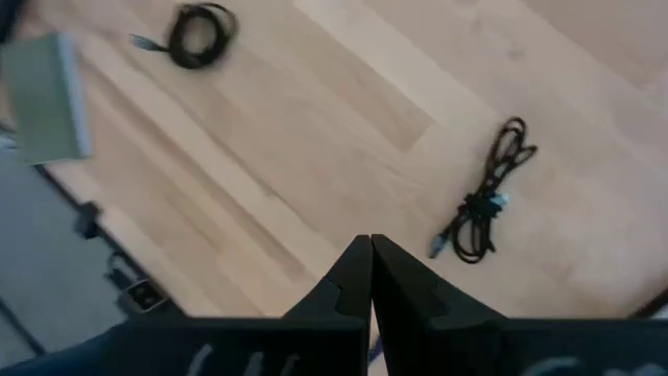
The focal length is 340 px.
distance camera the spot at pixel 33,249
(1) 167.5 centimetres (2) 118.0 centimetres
1
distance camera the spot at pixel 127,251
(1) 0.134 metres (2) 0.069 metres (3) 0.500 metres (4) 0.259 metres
3
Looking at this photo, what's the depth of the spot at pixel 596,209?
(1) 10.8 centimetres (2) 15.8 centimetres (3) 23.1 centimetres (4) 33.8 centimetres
4
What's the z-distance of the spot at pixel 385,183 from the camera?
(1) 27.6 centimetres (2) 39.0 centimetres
2
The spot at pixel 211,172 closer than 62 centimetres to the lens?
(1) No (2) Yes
2
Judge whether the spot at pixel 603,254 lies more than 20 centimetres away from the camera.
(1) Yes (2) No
1
